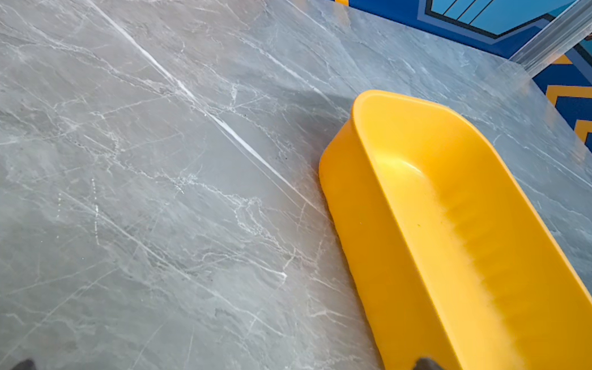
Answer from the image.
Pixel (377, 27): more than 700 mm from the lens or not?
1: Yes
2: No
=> 2
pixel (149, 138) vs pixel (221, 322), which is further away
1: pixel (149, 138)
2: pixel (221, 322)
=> 1
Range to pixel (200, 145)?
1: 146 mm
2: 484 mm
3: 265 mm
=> 3
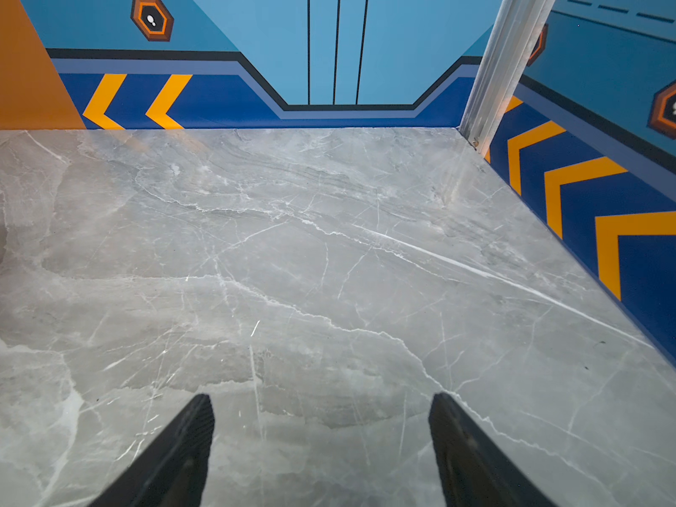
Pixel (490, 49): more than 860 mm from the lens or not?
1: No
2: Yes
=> 1
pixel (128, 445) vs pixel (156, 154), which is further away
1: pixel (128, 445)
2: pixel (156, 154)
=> 2
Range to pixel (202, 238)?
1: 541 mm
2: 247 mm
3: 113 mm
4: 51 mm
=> 2
